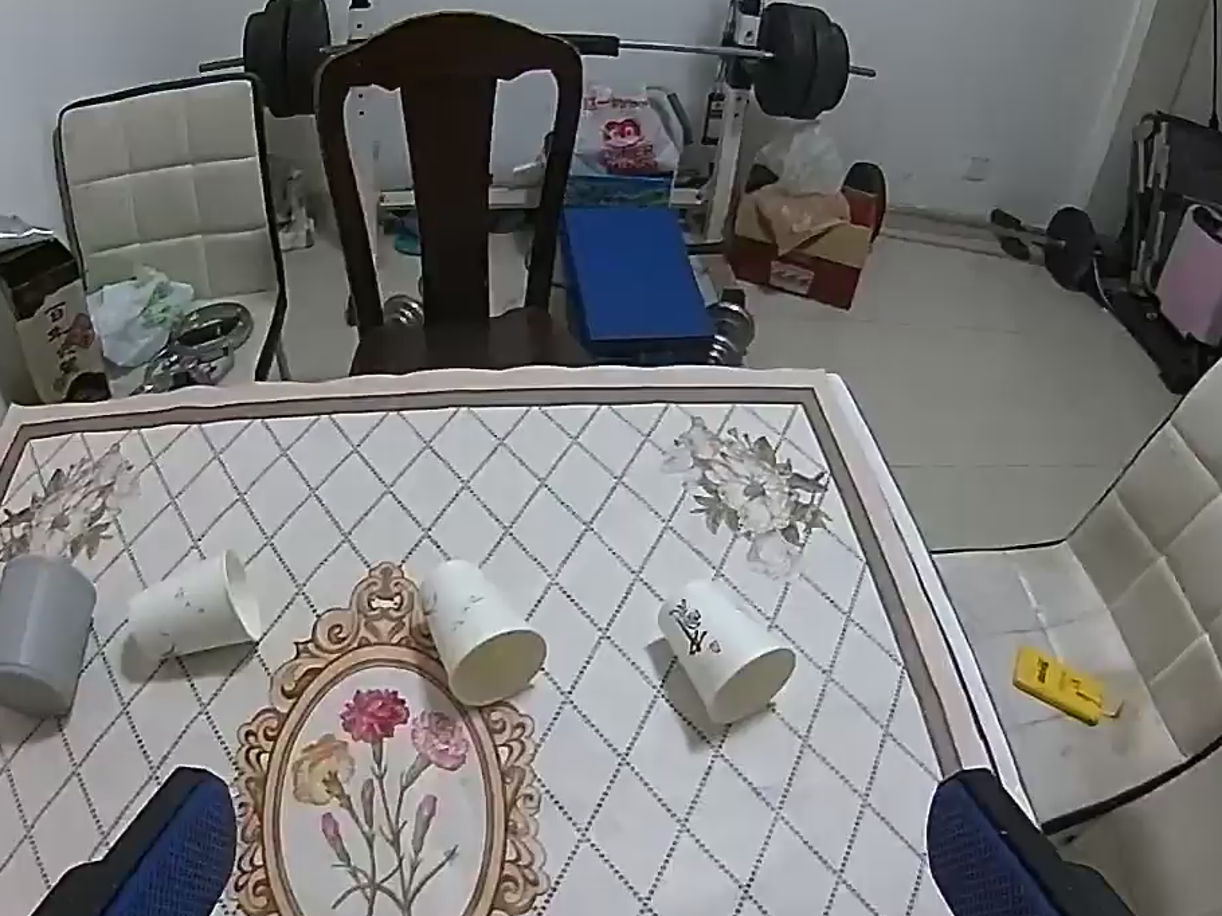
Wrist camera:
Is a finger opening of 30 millimeters wide enough for the white paper cup seen at (488, 646)?
A. Yes
B. No

B.

In terms of the image's left and right, which way does the white paper cup seen at (488, 646) go to reach the grey cup seen at (47, 603)?
A. right
B. left

B.

